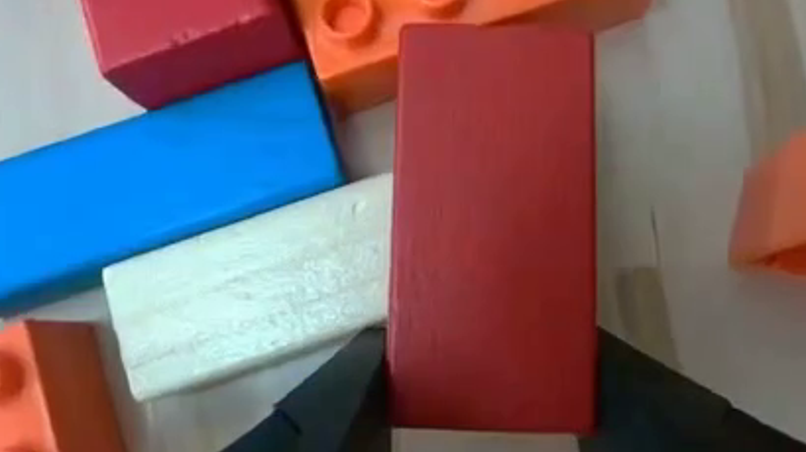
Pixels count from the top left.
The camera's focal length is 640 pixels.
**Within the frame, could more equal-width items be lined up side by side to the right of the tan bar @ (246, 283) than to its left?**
Yes

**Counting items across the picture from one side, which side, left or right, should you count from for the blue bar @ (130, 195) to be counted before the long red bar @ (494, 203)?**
Left

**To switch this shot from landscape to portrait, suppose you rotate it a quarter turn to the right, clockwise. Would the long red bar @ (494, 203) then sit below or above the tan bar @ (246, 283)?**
Below

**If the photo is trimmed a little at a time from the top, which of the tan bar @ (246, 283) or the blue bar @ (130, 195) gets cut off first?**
The blue bar

